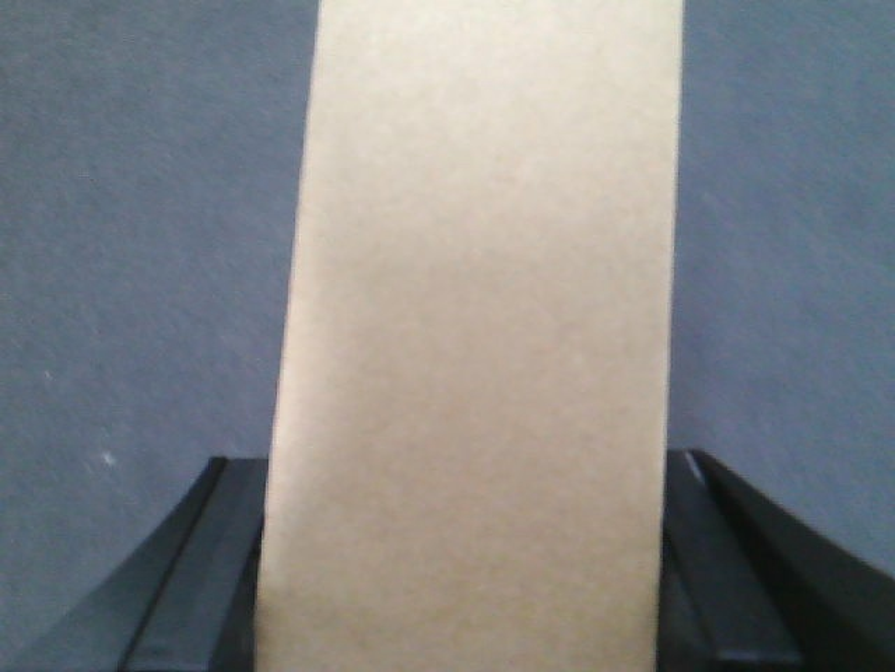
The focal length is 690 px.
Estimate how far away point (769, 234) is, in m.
0.328
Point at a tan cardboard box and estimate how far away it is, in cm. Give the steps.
Position in the image: (477, 336)
Edges: (286, 328), (667, 344)
Size in the image = √((667 - 286)² + (344 - 328)²) = 381 px
Physical size ≈ 5.1 cm
Distance = focal length × physical size / size in the image = 690 × 5.1 / 381 = 9.2 cm
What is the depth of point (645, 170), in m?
0.093
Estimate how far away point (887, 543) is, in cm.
29.7
